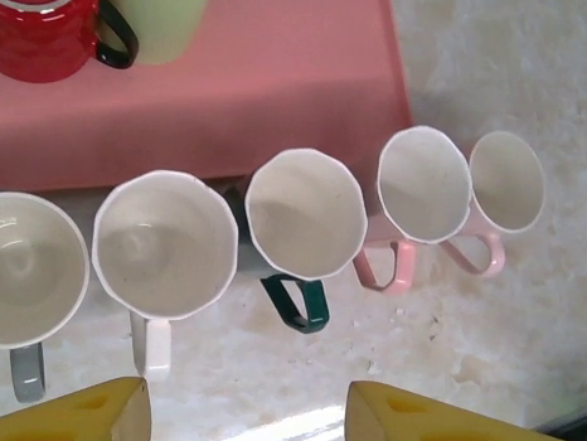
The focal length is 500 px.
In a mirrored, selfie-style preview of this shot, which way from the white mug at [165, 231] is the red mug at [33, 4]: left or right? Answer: right
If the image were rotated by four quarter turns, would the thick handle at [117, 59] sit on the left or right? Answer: left
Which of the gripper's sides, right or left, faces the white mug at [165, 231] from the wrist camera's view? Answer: left
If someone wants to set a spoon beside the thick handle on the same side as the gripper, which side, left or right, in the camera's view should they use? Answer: right
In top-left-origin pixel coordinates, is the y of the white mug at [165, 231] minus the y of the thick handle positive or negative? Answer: positive
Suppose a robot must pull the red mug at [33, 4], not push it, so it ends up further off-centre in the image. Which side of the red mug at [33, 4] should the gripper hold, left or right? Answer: left
